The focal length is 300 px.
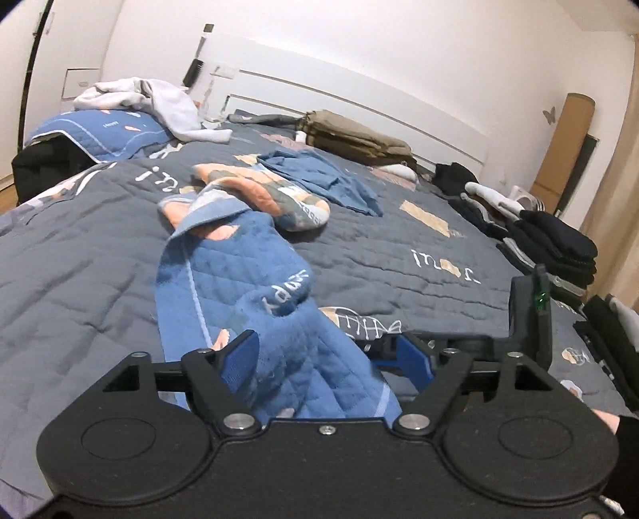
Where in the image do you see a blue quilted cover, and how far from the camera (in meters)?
(224, 280), 0.273 meters

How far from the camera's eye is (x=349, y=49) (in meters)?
1.459

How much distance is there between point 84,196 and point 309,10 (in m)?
1.747

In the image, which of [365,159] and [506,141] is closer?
[365,159]

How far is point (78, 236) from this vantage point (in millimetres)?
274

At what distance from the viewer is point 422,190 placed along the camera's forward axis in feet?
4.717

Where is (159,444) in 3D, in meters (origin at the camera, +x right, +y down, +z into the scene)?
(-0.035, 0.037, 0.046)

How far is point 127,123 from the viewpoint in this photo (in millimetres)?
638

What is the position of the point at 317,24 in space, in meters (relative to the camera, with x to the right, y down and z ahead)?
(-0.061, -1.435, 1.371)

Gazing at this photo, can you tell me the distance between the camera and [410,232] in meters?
0.733

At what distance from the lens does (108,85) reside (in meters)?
0.659

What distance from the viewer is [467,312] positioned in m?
0.477

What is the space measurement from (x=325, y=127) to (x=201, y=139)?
0.678m

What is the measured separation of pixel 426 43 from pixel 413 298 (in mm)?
1817

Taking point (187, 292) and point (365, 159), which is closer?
point (187, 292)

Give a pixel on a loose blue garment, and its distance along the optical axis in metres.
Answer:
(324,180), 0.748 metres

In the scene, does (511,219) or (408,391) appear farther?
(511,219)

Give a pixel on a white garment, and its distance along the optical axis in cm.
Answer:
[160,100], 77.1 cm

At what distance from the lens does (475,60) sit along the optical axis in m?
1.477

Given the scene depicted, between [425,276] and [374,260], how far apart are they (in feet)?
0.349
